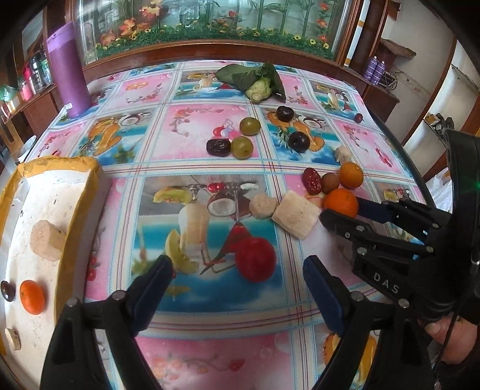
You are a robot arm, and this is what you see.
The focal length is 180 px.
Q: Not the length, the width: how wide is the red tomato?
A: 2.9 centimeters
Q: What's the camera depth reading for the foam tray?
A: 12.0 centimeters
